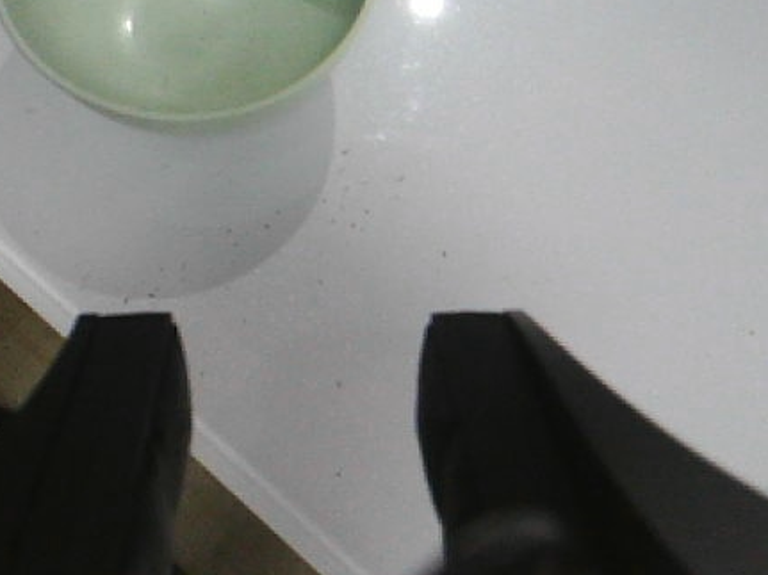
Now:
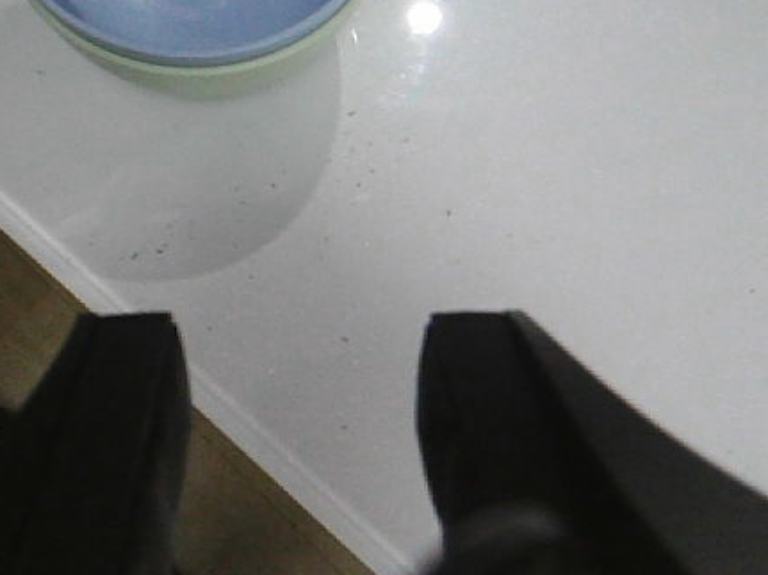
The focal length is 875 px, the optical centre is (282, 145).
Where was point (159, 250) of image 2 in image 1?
[157, 293]
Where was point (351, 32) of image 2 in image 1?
[346, 70]
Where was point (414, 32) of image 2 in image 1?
[407, 68]
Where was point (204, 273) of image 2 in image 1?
[201, 316]
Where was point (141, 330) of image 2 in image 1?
on the gripper
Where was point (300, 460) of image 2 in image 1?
[296, 501]
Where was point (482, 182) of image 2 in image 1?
[473, 222]
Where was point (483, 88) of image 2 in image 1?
[475, 127]
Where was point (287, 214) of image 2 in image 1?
[282, 256]
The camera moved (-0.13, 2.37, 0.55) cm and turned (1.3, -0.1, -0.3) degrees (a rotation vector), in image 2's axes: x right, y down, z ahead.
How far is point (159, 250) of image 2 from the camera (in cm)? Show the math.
Match in image 1: (157, 293)
Lens distortion: small
With the camera's turn undone = (157, 293) rotated by (-1.3, 0.1, 0.3) degrees = (157, 313)
Parallax in y = 313 − 250 = 63 px
Pixels from centre = 313 − 145 = 168 px
Depth = (focal length × move down − pixels from centre × move ahead) ÷ parallax = (875 × 2.37 − 168 × 0.55) ÷ 63 = (2073.75 − 92.4) ÷ 63 = 1981.35 ÷ 63 = 31.4 cm
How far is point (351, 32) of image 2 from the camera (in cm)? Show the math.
Match in image 1: (346, 70)
Lens distortion: small
With the camera's turn undone = (346, 70) rotated by (-1.3, 0.1, 0.3) degrees = (348, 90)
Parallax in y = 90 − 32 = 58 px
Pixels from centre = 90 − 145 = -55 px
Depth = (focal length × move down − pixels from centre × move ahead) ÷ parallax = (875 × 2.37 − (-55) × 0.55) ÷ 58 = (2073.75 − (-30.25)) ÷ 58 = 2104 ÷ 58 = 36.3 cm
